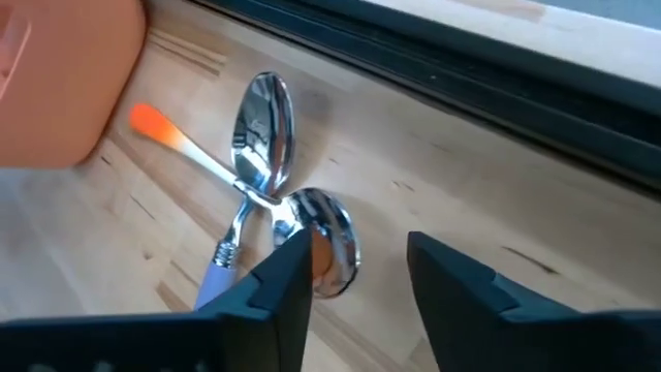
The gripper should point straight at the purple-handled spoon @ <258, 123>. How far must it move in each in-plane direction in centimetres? 4.3 left and 3.1 up
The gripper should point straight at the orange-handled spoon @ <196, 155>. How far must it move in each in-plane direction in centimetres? 8.2 left and 1.1 up
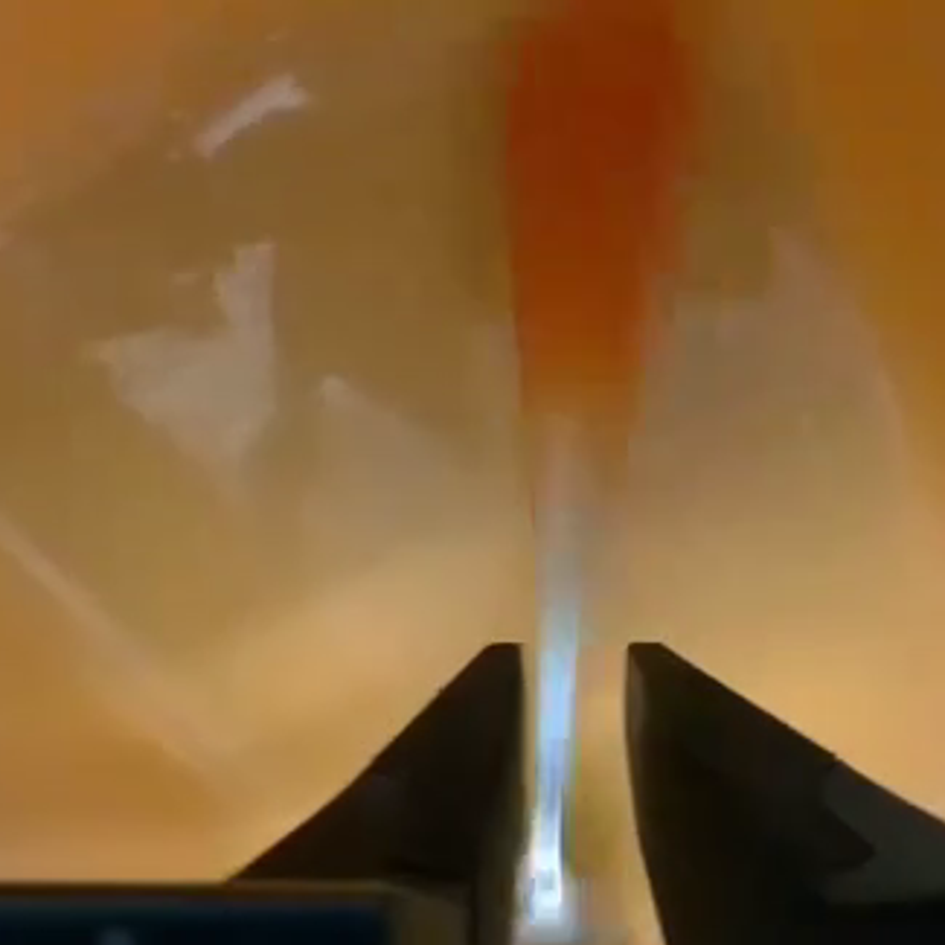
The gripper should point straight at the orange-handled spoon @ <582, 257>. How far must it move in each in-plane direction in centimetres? 0.0 right and 4.7 up
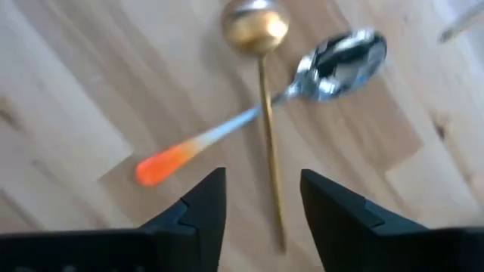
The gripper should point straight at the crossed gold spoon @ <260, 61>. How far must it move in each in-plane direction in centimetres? 0.2 left and 4.6 up
